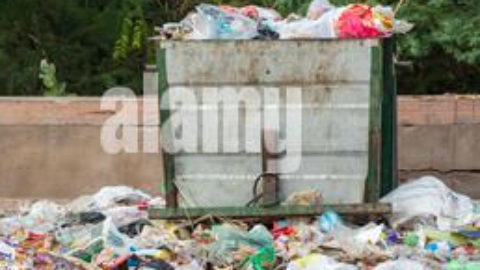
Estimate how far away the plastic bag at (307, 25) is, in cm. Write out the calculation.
Edge pixels: (282, 24), (334, 23)
Real size: about 32.4 cm
Apparent size = sqrt((334 - 282)^2 + (24 - 23)^2) = 52 px
Focal length: about 1750 px
Distance = focal length * real size / apparent size = 1750 * 32.4 / 52 = 1090.4 cm
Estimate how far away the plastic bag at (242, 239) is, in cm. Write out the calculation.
Edge pixels: (212, 237), (272, 238)
Real size: about 34.6 cm
Apparent size = sqrt((272 - 212)^2 + (238 - 237)^2) = 60 px
Distance = focal length * real size / apparent size = 1750 * 34.6 / 60 = 1009.2 cm
